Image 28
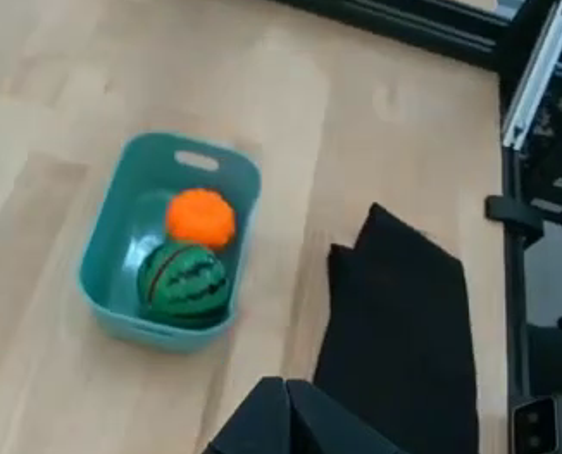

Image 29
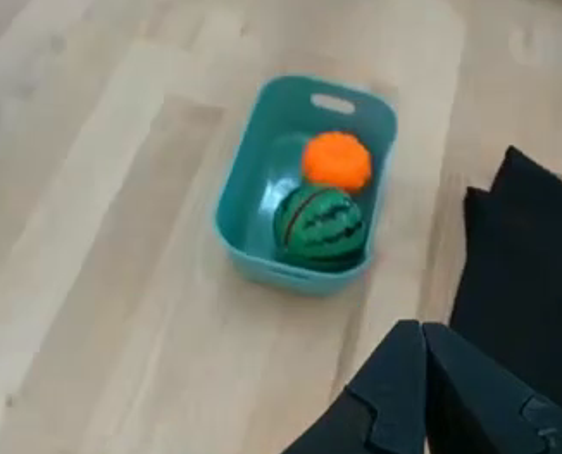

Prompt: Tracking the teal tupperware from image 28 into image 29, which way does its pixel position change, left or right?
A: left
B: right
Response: B

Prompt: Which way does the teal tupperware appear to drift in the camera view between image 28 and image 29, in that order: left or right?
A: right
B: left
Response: A

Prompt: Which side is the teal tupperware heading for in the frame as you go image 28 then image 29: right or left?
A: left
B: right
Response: B

